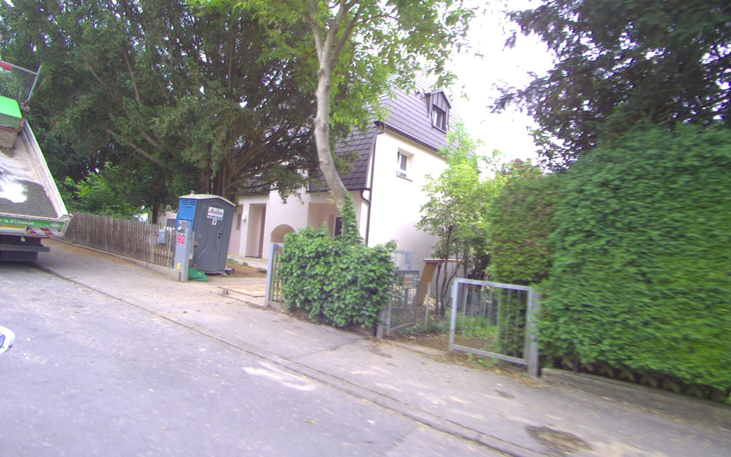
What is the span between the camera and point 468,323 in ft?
35.0

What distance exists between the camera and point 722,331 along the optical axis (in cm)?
370

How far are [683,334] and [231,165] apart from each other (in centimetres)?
1042

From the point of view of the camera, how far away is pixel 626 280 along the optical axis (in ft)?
13.6

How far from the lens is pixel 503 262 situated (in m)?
5.21

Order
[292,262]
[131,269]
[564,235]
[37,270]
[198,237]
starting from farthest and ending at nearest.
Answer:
[198,237], [131,269], [37,270], [292,262], [564,235]

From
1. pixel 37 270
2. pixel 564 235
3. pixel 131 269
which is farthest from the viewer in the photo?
pixel 131 269

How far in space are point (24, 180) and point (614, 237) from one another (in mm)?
10840

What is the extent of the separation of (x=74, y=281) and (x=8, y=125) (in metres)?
4.34

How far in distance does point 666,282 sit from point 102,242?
1272 centimetres

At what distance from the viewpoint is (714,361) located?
12.1 feet

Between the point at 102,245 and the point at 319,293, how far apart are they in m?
8.21

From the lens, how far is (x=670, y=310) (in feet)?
12.8

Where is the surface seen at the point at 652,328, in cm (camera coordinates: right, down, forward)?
(302, 91, 398)

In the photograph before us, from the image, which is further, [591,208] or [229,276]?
[229,276]

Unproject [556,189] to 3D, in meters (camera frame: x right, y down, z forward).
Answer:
(2.50, -0.63, 4.97)

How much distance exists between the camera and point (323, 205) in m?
17.3

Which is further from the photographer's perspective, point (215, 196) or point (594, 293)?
point (215, 196)

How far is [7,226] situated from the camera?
6.94m

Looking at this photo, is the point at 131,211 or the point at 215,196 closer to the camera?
the point at 215,196

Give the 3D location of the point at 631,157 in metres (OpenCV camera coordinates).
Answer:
(2.98, -0.88, 4.24)

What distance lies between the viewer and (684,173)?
390 cm

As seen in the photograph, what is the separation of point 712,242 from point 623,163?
1.15 meters
